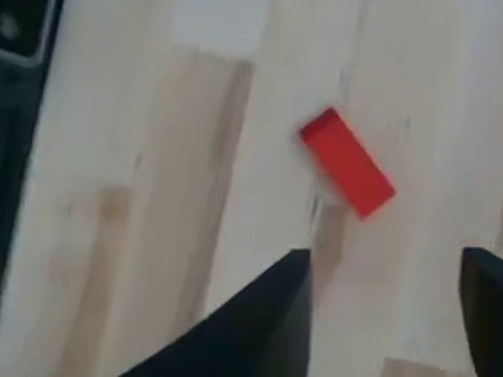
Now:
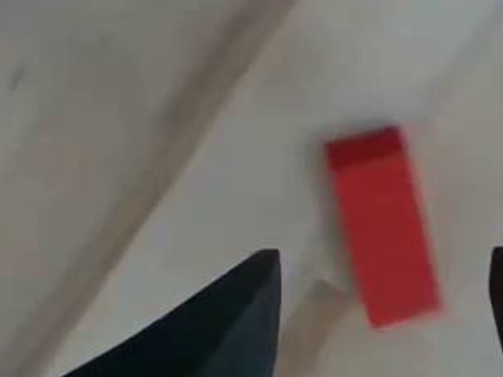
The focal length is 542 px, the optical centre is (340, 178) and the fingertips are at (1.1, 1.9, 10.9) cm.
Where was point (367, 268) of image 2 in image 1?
[346, 187]
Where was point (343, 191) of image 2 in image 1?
[317, 149]
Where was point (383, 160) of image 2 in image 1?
[331, 125]
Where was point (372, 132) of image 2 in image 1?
[321, 115]
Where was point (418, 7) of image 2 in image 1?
[317, 44]
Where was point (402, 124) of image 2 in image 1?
[334, 105]
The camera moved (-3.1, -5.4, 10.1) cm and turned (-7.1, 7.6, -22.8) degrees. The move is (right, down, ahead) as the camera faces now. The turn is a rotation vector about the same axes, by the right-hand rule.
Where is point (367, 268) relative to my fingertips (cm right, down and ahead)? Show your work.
Match in image 1: (346, 187)
Lens distortion: small
With the camera's turn undone = (346, 187) rotated by (7.1, -7.6, 22.8) degrees = (285, 108)
Parallax in y = 108 - 268 = -160 px
Pixels from centre = 108 - 178 = -70 px
Depth = (focal length · move down - pixels from centre · move ahead) / parallax = (542 · (-5.4) - (-70) · 10.1) / (-160) = (-2926.8 - (-707)) / (-160) = -2219.8 / (-160) = 13.9 cm
Right of the camera = (x - centre x) · depth / focal length = (367 - 340) · 13.9 / 542 = 0.7 cm
Down from the camera = (y - centre y) · depth / focal length = (268 - 178) · 13.9 / 542 = 2.3 cm
Offset = (right, down, depth) - fingertips = (0.7, 2.3, 13.9) - (1.1, 1.9, 10.9) = (-0.4, 0.4, 3.0) cm
If I closed now, would that point be between the fingertips? no
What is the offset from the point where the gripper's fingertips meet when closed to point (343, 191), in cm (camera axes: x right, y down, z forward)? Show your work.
Match in image 1: (317, 149)
Lens distortion: small
With the camera's turn undone = (317, 149) rotated by (7.1, -7.6, 22.8) degrees = (272, 60)
Parallax in y = 60 - 191 = -131 px
Pixels from centre = 60 - 178 = -118 px
Depth = (focal length · move down - pixels from centre · move ahead) / parallax = (542 · (-5.4) - (-118) · 10.1) / (-131) = (-2926.8 - (-1191.8)) / (-131) = -1735 / (-131) = 13.2 cm
Right of the camera = (x - centre x) · depth / focal length = (343 - 340) · 13.2 / 542 = 0.1 cm
Down from the camera = (y - centre y) · depth / focal length = (191 - 178) · 13.2 / 542 = 0.3 cm
Offset = (right, down, depth) - fingertips = (0.1, 0.3, 13.2) - (1.1, 1.9, 10.9) = (-1.0, -1.6, 2.3) cm
If I closed now, would that point be between the fingertips? no
